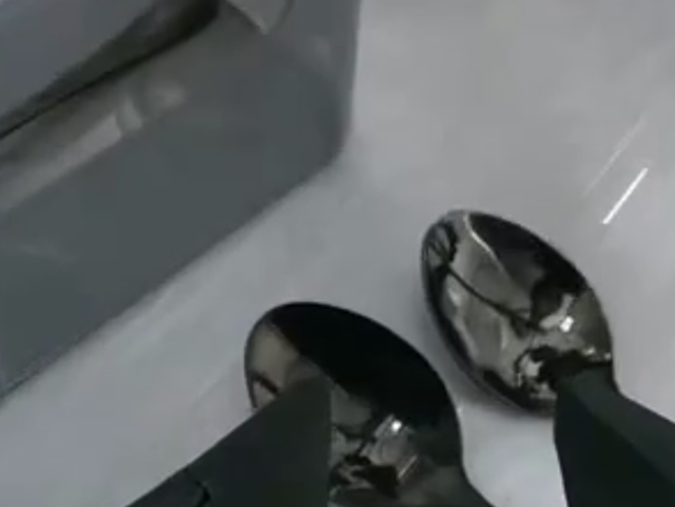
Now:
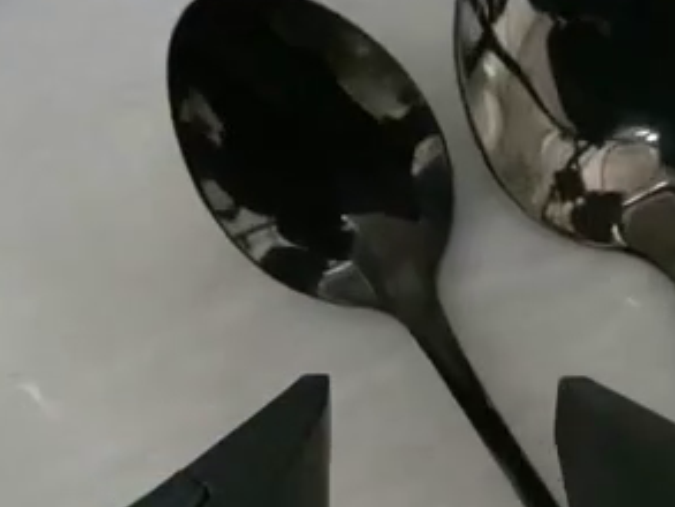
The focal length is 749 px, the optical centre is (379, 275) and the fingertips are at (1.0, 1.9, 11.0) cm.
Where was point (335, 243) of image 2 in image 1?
[388, 476]
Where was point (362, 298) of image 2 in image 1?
[419, 504]
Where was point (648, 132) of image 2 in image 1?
[569, 321]
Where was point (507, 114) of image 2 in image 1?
[475, 333]
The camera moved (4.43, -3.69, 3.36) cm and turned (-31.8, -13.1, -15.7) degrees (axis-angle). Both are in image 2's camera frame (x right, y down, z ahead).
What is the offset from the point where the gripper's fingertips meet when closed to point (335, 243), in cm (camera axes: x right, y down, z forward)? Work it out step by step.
In image 1: (388, 476)
Lens distortion: small
Without the rotation = (388, 476) rotated by (31.8, 13.1, 15.7) degrees = (568, 72)
Disparity in x = 568 − 335 = 233 px
Pixels from centre = 568 − 379 = 189 px
Depth = (focal length × move right − pixels from centre × move ahead) ÷ disparity = (749 × 4.43 − 189 × 3.36) ÷ 233 = (3318.07 − 635.04) ÷ 233 = 2683.03 ÷ 233 = 11.5 cm
Right of the camera = (x − centre x) × depth ÷ focal length = (335 − 379) × 11.5 ÷ 749 = -0.7 cm
Down from the camera = (y − centre y) × depth ÷ focal length = (243 − 275) × 11.5 ÷ 749 = -0.5 cm
Offset = (right, down, depth) − fingertips = (-0.7, -0.5, 11.5) − (1.0, 1.9, 11.0) = (-1.7, -2.4, 0.5) cm
If I closed now, would that point be between the fingertips? no
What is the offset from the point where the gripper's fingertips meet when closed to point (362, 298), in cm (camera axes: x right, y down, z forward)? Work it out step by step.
In image 1: (419, 504)
Lens distortion: small
Without the rotation = (419, 504) rotated by (31.8, 13.1, 15.7) degrees = (589, 108)
Disparity in x = 589 − 362 = 227 px
Pixels from centre = 589 − 379 = 210 px
Depth = (focal length × move right − pixels from centre × move ahead) ÷ disparity = (749 × 4.43 − 210 × 3.36) ÷ 227 = (3318.07 − 705.6) ÷ 227 = 2612.47 ÷ 227 = 11.5 cm
Right of the camera = (x − centre x) × depth ÷ focal length = (362 − 379) × 11.5 ÷ 749 = -0.3 cm
Down from the camera = (y − centre y) × depth ÷ focal length = (298 − 275) × 11.5 ÷ 749 = 0.4 cm
Offset = (right, down, depth) − fingertips = (-0.3, 0.4, 11.5) − (1.0, 1.9, 11.0) = (-1.3, -1.5, 0.5) cm
If I closed now, would that point be between the fingertips? maybe
